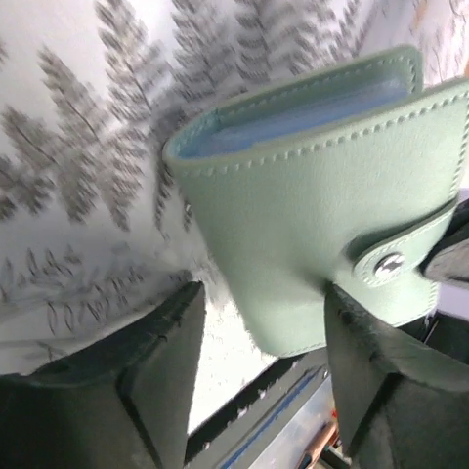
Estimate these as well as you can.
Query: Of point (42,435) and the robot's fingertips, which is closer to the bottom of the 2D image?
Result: point (42,435)
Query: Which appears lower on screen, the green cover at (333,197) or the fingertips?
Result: the fingertips
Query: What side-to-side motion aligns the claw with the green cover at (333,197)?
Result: 2.0 cm right
